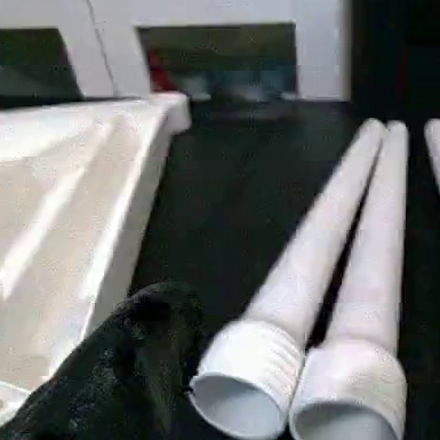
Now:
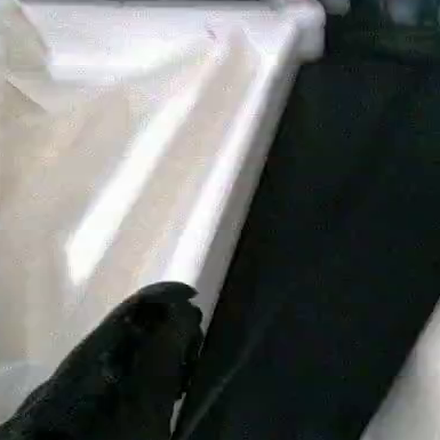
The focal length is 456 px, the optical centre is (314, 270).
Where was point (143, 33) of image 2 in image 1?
[38, 128]
